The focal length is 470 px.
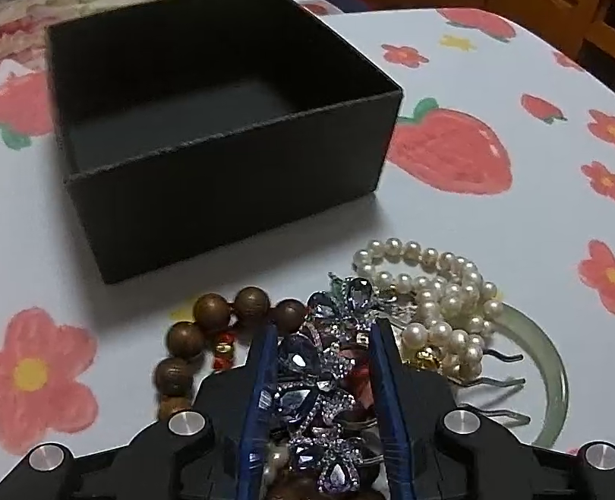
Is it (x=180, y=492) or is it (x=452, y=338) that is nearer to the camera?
(x=180, y=492)

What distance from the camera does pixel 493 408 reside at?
0.507 feet

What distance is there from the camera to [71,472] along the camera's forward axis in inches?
2.63

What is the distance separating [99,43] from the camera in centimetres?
20.6

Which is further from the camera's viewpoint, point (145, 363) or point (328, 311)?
point (145, 363)

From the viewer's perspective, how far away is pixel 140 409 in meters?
0.143

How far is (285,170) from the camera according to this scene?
171 mm

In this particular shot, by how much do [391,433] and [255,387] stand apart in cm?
3.0

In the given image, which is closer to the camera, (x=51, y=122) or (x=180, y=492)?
(x=180, y=492)

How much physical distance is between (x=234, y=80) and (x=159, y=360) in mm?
174

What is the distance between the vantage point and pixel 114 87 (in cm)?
22.6

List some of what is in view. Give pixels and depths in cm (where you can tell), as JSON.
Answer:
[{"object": "black box", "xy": [218, 125]}, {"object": "jewelled brooch", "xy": [320, 384], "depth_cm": 12.4}]

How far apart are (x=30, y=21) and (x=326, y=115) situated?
112.1cm

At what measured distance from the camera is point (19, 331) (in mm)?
152

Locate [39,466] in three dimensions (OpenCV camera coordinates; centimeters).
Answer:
(-4.6, 3.8, 6.5)

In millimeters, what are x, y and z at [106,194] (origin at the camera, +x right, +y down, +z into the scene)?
(-63, -17, 135)

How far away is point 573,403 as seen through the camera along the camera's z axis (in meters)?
0.156

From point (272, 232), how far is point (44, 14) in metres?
1.126
